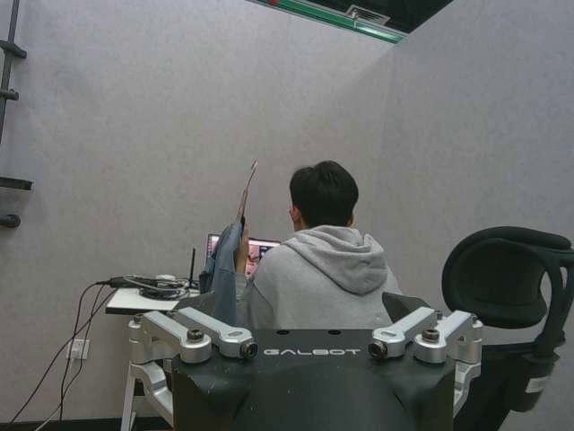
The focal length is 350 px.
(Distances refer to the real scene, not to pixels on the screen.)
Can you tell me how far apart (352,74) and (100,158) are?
4.639 feet

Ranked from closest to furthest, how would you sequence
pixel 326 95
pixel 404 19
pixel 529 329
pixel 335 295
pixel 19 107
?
1. pixel 335 295
2. pixel 529 329
3. pixel 19 107
4. pixel 326 95
5. pixel 404 19

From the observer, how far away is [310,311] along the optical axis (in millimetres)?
790

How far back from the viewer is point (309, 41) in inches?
75.70

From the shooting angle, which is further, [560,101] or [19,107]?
[19,107]

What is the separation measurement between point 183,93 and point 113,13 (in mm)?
471

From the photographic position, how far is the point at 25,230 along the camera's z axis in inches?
61.90

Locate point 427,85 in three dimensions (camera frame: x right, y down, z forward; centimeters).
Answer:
(70.8, -65.2, 172.8)

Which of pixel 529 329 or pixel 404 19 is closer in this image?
pixel 529 329

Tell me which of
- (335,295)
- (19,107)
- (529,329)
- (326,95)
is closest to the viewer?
(335,295)

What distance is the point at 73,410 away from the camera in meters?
1.643

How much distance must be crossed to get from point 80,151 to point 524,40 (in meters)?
1.870

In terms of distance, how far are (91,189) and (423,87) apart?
66.77 inches

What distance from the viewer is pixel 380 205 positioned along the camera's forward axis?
1991 millimetres

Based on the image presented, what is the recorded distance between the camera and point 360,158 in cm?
203.8

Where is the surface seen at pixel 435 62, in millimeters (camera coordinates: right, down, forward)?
(735, -754, 1696)

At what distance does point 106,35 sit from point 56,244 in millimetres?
1006

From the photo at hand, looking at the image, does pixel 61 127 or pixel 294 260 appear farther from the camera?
pixel 61 127

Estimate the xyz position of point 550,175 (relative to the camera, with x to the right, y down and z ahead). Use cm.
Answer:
(83.6, -13.3, 109.7)

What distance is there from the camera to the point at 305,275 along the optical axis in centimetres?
81.3

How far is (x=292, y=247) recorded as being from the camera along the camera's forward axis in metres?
0.860

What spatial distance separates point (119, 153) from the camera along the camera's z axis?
167.6 cm

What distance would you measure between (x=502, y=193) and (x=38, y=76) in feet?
6.537
